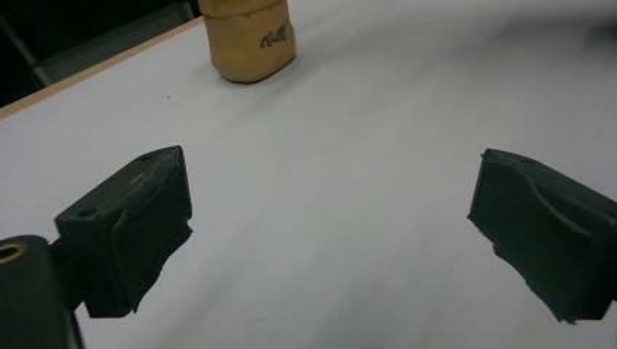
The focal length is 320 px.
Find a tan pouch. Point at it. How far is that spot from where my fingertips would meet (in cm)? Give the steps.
Where the fingertips would meet: pixel (322, 160), depth ≈ 10.8 cm
Tan pouch: pixel (249, 38), depth ≈ 26.8 cm
Ahead = object depth − fingertip depth = 26.8 − 10.8 = 16.0 cm
Right of the fingertips ≈ -5.5 cm
Down from the fingertips ≈ -11.1 cm
Total distance = √(ahead² + right² + down²) = √(16.0² + (-5.5)² + (-11.1)²) = 20.2 cm
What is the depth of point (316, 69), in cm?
30.2
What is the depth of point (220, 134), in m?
0.24
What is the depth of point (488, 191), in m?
0.08
